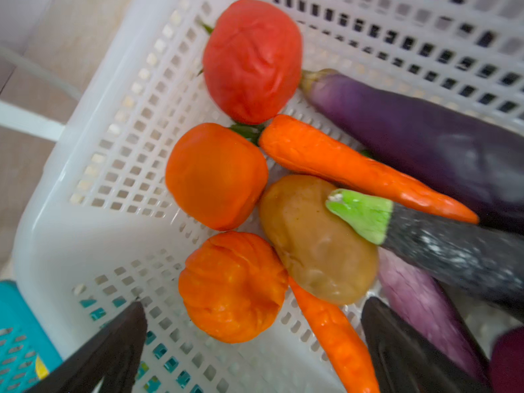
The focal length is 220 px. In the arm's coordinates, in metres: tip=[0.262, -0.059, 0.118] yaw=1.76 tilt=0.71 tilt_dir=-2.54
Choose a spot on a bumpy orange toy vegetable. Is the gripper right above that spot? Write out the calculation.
Bumpy orange toy vegetable: at (233, 280)
Spot straight below the gripper: (281, 277)
Gap right in the image ≈ -0.021 m
Gap up in the image ≈ 0.004 m
Image right, in the arm's axes = (cos(yaw), sin(yaw)) = (cos(1.76), sin(1.76)) = (-0.188, 0.982)
Image up, in the arm's axes = (-sin(yaw), cos(yaw)) = (-0.982, -0.188)
Move = gap right × image right + gap up × image up = -0.021 × (-0.188, 0.982) + 0.004 × (-0.982, -0.188) = (0.000, -0.021) m
New position = tip + move = (0.262, -0.059) + (0.000, -0.021) = (0.262, -0.080) m
Length of the move = √(0.000² + (-0.021)²) = 0.021 m
Lined up (within 0.02 m)? 0.021 ≥ 0.02, so no
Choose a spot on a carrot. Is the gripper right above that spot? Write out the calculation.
Carrot: at (341, 343)
Spot straight below the gripper: (281, 277)
Gap right in the image ≈ 0.036 m
Gap up in the image ≈ -0.039 m
Image right, in the arm's axes = (cos(yaw), sin(yaw)) = (cos(1.76), sin(1.76)) = (-0.188, 0.982)
Image up, in the arm's axes = (-sin(yaw), cos(yaw)) = (-0.982, -0.188)
Move = gap right × image right + gap up × image up = 0.036 × (-0.188, 0.982) + (-0.039) × (-0.982, -0.188) = (0.032, 0.043) m
New position = tip + move = (0.262, -0.059) + (0.032, 0.043) = (0.294, -0.016) m
Length of the move = √(0.032² + 0.043²) = 0.054 m
Lined up (within 0.02 m)? 0.054 ≥ 0.02, so no
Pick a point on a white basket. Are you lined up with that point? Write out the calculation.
White basket: at (486, 54)
Spot straight below the gripper: (281, 277)
Gap right in the image ≈ 0.115 m
Gap up in the image ≈ 0.113 m
Image right, in the arm's axes = (cos(yaw), sin(yaw)) = (cos(1.76), sin(1.76)) = (-0.188, 0.982)
Image up, in the arm's axes = (-sin(yaw), cos(yaw)) = (-0.982, -0.188)
Move = gap right × image right + gap up × image up = 0.115 × (-0.188, 0.982) + 0.113 × (-0.982, -0.188) = (-0.133, 0.092) m
New position = tip + move = (0.262, -0.059) + (-0.133, 0.092) = (0.129, 0.033) m
Length of the move = √((-0.133)² + 0.092²) = 0.162 m
Lined up (within 0.02 m)? 0.162 ≥ 0.02, so no
